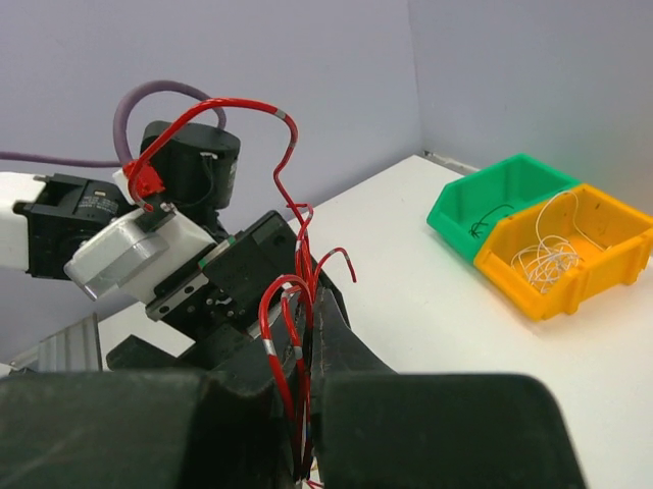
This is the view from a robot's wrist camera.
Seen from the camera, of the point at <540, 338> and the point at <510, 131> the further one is the point at <510, 131>.
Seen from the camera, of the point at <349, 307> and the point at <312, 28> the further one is the point at <312, 28>.
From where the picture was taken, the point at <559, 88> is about 0.565 m away.
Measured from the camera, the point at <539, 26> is 0.547 m away.
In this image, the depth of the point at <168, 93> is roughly 0.605 m.
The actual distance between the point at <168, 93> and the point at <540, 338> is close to 0.611 m.
